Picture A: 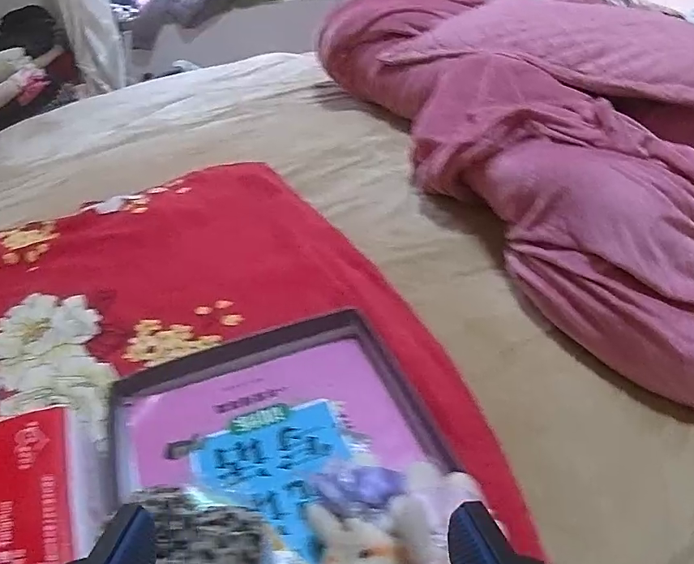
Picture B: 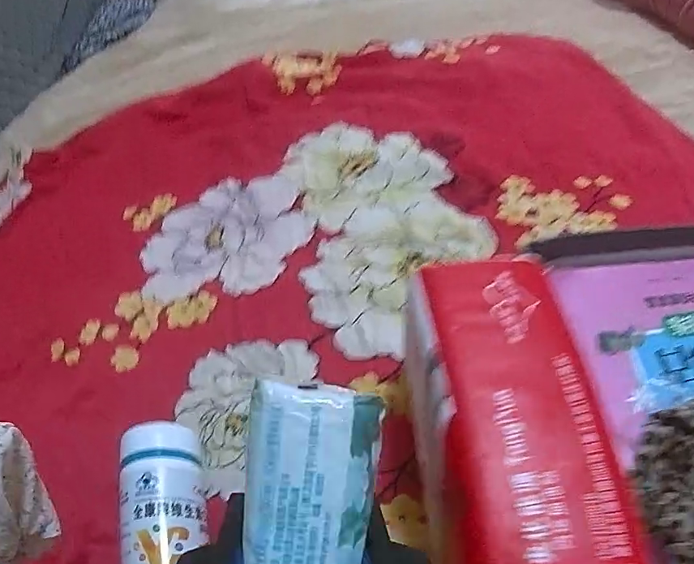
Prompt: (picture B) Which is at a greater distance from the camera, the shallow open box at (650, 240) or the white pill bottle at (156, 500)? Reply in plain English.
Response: The shallow open box is deeper.

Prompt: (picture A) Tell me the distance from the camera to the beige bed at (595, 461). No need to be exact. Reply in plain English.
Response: About 33 centimetres from the camera.

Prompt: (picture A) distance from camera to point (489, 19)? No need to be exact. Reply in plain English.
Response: 82 centimetres, roughly.

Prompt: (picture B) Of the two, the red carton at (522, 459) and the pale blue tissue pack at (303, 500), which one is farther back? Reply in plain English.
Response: the red carton

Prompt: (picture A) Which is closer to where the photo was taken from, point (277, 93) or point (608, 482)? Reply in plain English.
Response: Point (608, 482) is the nearer one.

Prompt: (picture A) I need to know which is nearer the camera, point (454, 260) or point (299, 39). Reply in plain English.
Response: Looks like point (454, 260).

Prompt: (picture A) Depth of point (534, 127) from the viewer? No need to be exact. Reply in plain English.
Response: Maybe 50 centimetres.

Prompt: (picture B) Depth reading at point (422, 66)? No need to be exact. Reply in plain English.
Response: Somewhere near 57 centimetres.

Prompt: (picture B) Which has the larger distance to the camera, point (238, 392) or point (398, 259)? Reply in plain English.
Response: Point (398, 259) is farther.

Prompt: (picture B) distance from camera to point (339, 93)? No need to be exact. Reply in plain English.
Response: Around 56 centimetres.

